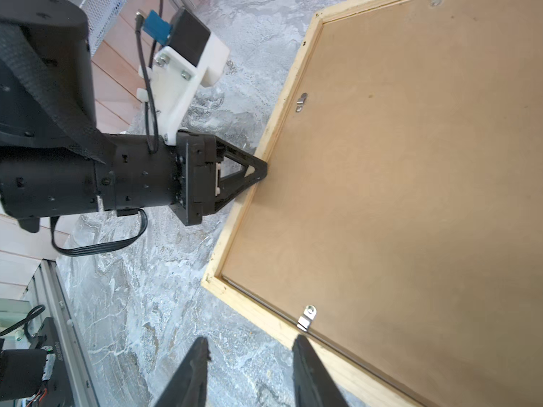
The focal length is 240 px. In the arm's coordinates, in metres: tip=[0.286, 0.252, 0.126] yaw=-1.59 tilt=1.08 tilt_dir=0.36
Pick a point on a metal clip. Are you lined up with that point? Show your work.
Metal clip: at (305, 319)
Where the gripper would land, going straight down: (333, 348)
Error right in the image ≈ -0.018 m
Error up in the image ≈ 0.019 m
Image right, in the arm's axes = (cos(yaw), sin(yaw)) = (cos(-1.59), sin(-1.59)) = (-0.019, -1.000)
Image up, in the arm's axes = (-sin(yaw), cos(yaw)) = (1.000, -0.019)
Move = error right × image right + error up × image up = -0.018 × (-0.019, -1.000) + 0.019 × (1.000, -0.019) = (0.019, 0.018) m
Target = tip + move = (0.286, 0.252) + (0.019, 0.018) = (0.305, 0.270) m
Length of the move = √(0.019² + 0.018²) = 0.026 m
Lined up (within 0.02 m)? 0.026 ≥ 0.02, so no
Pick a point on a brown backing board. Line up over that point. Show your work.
Brown backing board: at (428, 218)
Where the gripper would land, going straight down: (333, 348)
Error right in the image ≈ 0.081 m
Error up in the image ≈ 0.074 m
Image right, in the arm's axes = (cos(yaw), sin(yaw)) = (cos(-1.59), sin(-1.59)) = (-0.019, -1.000)
Image up, in the arm's axes = (-sin(yaw), cos(yaw)) = (1.000, -0.019)
Move = error right × image right + error up × image up = 0.081 × (-0.019, -1.000) + 0.074 × (1.000, -0.019) = (0.072, -0.082) m
Target = tip + move = (0.286, 0.252) + (0.072, -0.082) = (0.358, 0.170) m
Length of the move = √(0.072² + (-0.082)²) = 0.109 m
Lined up before moving (within 0.02 m)? 0.109 ≥ 0.02, so no
